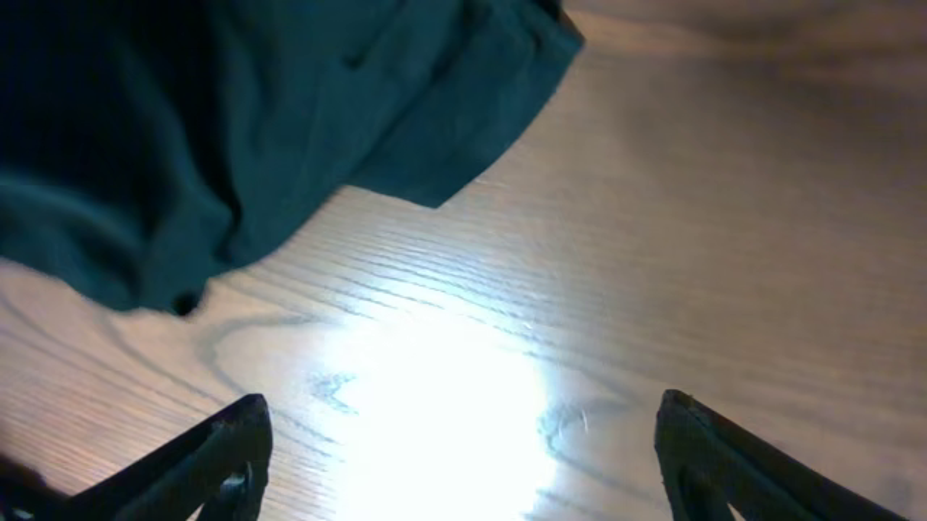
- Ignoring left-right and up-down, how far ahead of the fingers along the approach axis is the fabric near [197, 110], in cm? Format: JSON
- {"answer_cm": 23.4}
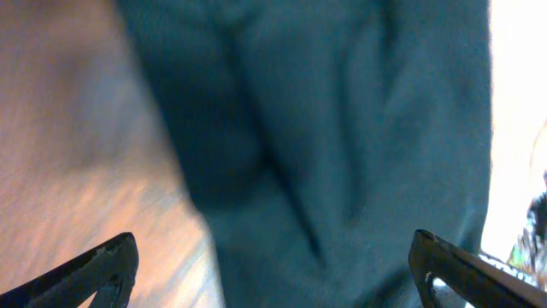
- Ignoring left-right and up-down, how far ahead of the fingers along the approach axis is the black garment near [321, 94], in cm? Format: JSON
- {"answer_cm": 10.8}
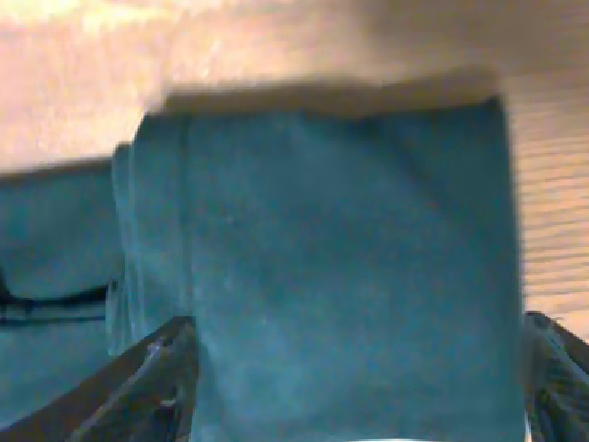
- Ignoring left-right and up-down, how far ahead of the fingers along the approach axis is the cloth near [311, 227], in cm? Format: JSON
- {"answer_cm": 9.5}
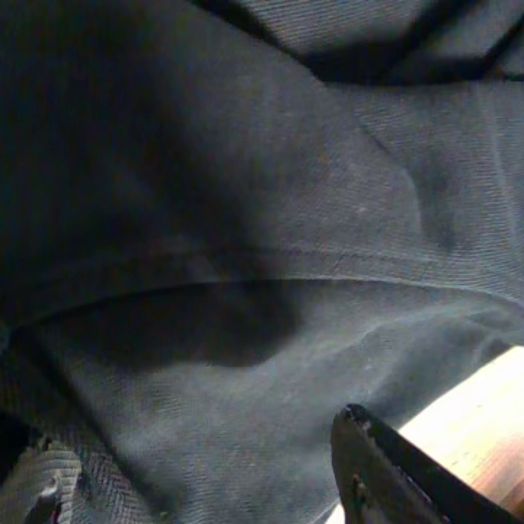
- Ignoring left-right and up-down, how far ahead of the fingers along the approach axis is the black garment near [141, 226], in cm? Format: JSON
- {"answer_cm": 1.6}
